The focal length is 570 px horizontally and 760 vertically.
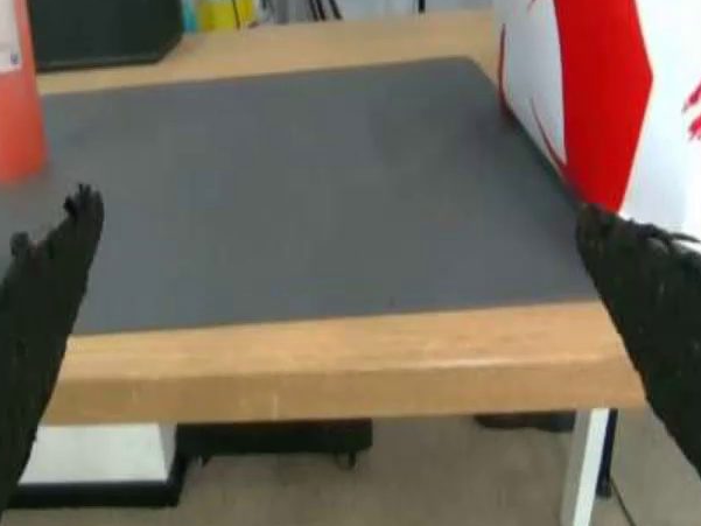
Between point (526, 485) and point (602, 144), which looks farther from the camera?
point (526, 485)

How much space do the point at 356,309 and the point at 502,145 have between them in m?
0.216

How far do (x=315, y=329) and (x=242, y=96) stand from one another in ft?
1.121

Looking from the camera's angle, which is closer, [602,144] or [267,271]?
[602,144]

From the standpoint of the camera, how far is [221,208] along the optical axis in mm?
393

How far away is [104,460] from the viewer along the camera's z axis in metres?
1.259

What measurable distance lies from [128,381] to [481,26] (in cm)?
65.1

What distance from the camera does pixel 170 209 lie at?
0.394 metres

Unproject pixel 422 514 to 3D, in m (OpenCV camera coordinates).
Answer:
(0.149, 0.398, 1.250)

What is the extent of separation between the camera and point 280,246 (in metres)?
0.356

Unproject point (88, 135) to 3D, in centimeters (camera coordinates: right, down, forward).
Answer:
(-24.8, -9.0, 50.8)

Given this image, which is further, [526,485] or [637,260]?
[526,485]

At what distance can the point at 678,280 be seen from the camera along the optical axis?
0.323 ft

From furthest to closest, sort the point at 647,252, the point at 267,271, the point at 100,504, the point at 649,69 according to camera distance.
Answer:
1. the point at 100,504
2. the point at 267,271
3. the point at 649,69
4. the point at 647,252

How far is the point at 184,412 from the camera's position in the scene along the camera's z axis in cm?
28.3

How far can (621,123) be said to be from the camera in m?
0.280

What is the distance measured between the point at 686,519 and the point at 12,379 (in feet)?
4.725

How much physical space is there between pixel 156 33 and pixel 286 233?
460 mm

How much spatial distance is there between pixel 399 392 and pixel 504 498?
109.8 centimetres

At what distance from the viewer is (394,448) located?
138.1 centimetres

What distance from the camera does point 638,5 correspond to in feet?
0.838

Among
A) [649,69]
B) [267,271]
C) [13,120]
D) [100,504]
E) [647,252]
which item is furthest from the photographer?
[100,504]

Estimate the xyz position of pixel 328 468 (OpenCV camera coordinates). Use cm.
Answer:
(-5.5, 35.4, 133.5)
